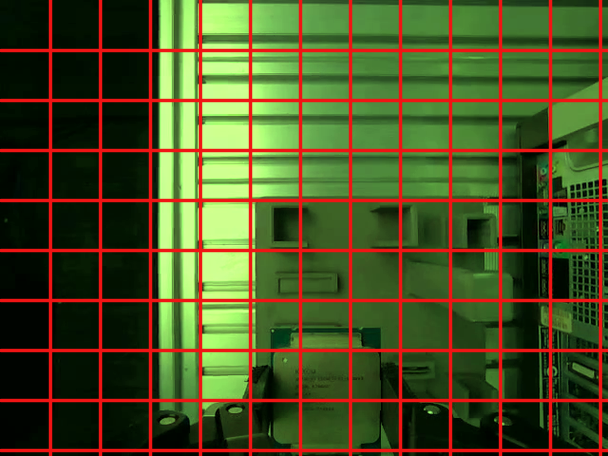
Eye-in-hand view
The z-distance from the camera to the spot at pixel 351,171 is 36.2 centimeters.
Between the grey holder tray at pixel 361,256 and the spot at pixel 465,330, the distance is 12.1 centimeters.
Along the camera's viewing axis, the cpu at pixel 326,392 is 14.9 centimeters out.
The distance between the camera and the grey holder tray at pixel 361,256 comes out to 35.3 centimeters.
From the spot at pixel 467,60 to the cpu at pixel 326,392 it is 35.3 centimeters.
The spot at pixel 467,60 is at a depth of 36.6 centimeters.
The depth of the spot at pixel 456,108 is 36.5 centimeters.
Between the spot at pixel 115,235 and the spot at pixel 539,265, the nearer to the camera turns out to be the spot at pixel 539,265.
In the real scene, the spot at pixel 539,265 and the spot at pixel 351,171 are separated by 19.5 centimeters, point to point.
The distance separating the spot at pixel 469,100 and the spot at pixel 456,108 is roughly 1.5 centimeters.
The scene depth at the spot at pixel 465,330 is 35.6 centimeters.
